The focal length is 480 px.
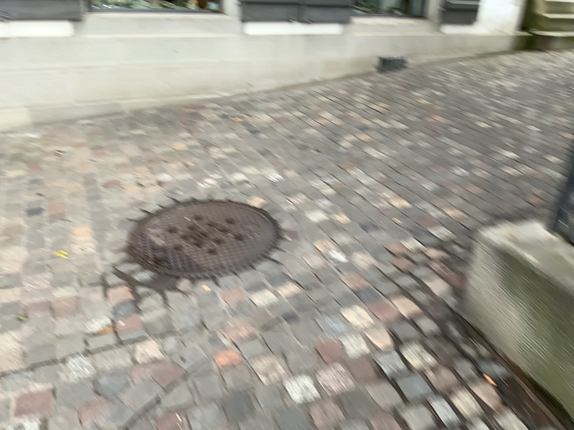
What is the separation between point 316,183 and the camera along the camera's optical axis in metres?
2.91

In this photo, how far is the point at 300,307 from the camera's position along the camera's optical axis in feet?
6.34

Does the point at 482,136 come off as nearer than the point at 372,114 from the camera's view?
Yes

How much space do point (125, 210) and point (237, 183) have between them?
68 cm

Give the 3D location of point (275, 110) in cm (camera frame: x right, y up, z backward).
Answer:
(-6, 91, -412)

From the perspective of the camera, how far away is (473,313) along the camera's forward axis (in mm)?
1861

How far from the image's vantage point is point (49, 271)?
6.90 feet

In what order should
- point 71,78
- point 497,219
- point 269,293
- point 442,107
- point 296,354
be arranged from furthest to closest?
1. point 442,107
2. point 71,78
3. point 497,219
4. point 269,293
5. point 296,354

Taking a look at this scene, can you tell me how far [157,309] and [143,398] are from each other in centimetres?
43

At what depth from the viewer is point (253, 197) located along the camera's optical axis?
2.77 meters

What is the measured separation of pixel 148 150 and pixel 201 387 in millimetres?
2183

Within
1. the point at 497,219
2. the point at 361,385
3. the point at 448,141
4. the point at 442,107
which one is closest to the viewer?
the point at 361,385

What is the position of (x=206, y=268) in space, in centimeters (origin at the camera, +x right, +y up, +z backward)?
(-34, -24, -215)

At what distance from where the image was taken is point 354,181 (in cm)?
294

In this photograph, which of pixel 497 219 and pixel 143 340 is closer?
pixel 143 340

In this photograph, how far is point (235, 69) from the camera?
4.46 meters

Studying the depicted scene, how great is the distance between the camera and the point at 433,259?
2230mm

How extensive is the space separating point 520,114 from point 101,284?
3615mm

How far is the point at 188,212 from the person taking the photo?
260 cm

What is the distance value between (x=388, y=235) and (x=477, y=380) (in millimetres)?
914

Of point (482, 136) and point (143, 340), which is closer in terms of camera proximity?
point (143, 340)

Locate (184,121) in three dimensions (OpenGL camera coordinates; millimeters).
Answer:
(-804, 772, -3908)

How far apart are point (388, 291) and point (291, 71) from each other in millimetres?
3273
